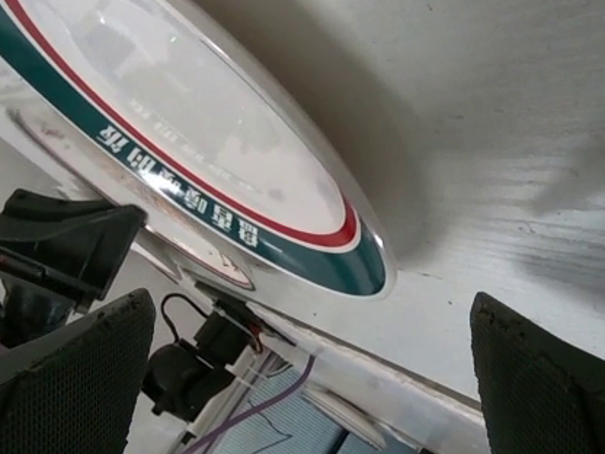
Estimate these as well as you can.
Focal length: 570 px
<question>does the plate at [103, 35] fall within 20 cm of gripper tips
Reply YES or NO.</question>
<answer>YES.</answer>
